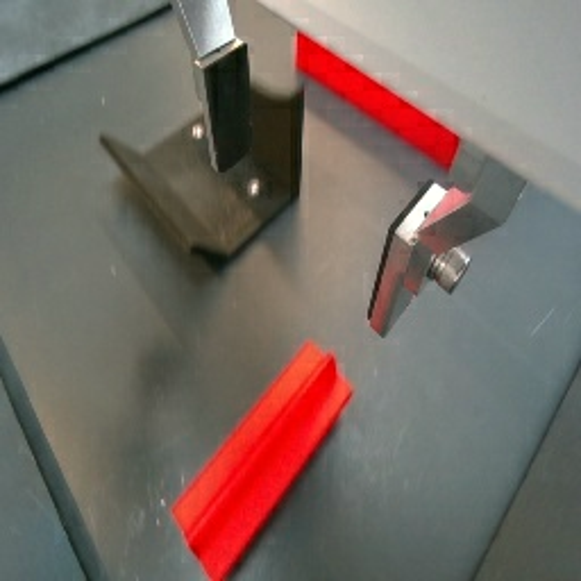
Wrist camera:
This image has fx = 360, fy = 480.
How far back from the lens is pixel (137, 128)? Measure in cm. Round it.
33 cm.

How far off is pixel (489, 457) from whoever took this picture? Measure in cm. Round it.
20 cm, roughly.

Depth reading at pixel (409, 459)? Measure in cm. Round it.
Estimated at 20 cm.

